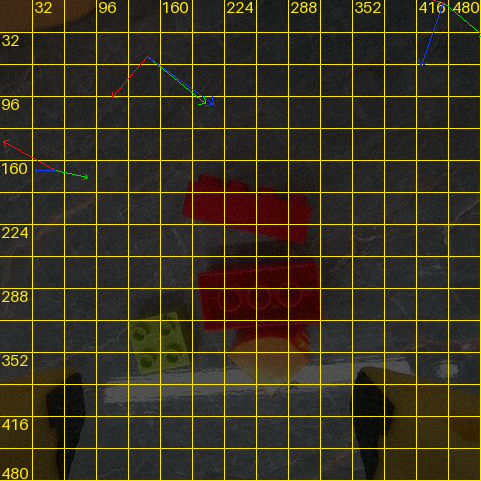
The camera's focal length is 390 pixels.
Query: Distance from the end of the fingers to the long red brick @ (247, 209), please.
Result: I estimate 11.5 cm.
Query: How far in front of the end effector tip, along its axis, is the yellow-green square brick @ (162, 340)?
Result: 10.6 cm along the approach axis.
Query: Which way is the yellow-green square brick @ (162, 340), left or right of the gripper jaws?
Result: Should be left.
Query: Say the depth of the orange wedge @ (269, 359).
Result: 19.9 cm, roughly.
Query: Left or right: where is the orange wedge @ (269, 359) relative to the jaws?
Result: Confirmed: right.
